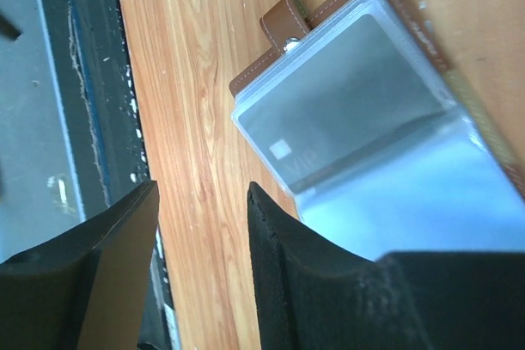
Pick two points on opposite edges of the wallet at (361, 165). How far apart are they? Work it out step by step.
Actual span: about 9.7 cm
Opposite edges: (297, 208), (473, 92)
Span in pixels = sqrt((473 - 297)^2 + (208 - 92)^2) = 211 px
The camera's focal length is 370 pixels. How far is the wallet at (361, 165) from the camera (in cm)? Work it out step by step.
Depth = focal length * actual span / span in pixels = 370 * 9.7 / 211 = 17.0 cm
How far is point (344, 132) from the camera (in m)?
0.177
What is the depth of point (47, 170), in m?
0.433
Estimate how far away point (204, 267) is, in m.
0.282
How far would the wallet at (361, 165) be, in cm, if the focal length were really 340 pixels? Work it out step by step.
Depth = focal length * actual span / span in pixels = 340 * 9.7 / 211 = 15.6 cm
